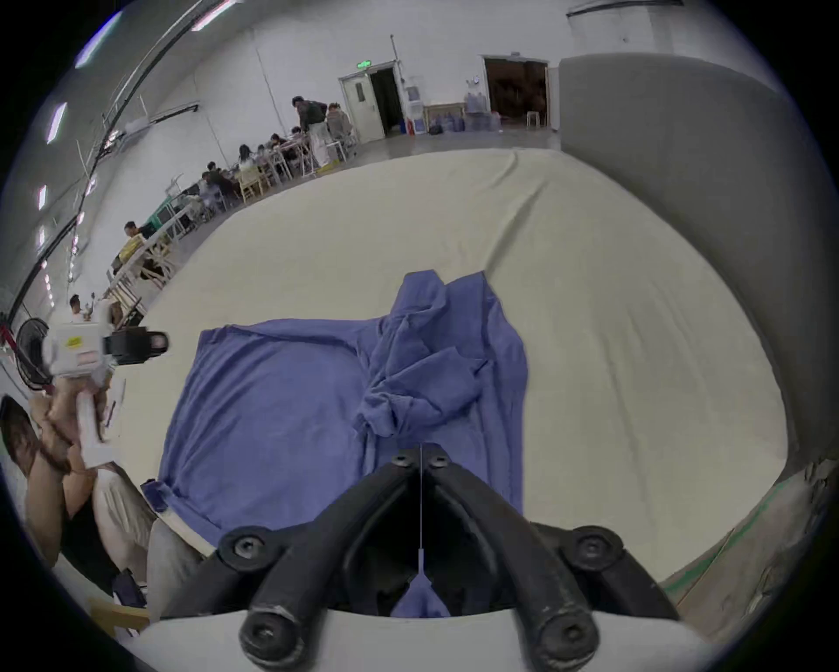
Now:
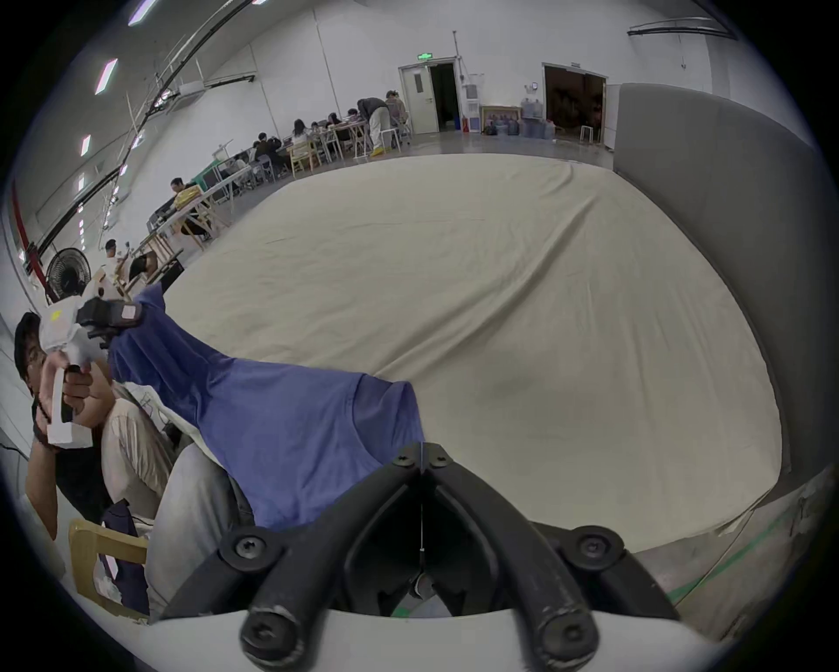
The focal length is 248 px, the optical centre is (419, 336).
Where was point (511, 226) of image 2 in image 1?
[447, 231]
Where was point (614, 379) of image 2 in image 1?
[583, 412]
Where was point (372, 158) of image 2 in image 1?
[320, 173]
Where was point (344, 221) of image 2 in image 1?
[272, 254]
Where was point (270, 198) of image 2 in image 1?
[213, 234]
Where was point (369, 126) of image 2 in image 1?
[313, 142]
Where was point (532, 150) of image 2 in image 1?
[479, 143]
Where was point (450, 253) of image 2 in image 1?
[375, 278]
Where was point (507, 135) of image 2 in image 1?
[453, 132]
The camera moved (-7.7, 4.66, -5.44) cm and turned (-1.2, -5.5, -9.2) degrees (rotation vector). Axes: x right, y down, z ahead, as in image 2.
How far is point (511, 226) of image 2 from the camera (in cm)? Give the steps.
In image 1: (447, 231)
Lens distortion: too large to triangulate
Depth: about 49.5 cm
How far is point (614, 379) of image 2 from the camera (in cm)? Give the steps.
In image 1: (583, 412)
Lens distortion: too large to triangulate
Depth: about 25.1 cm
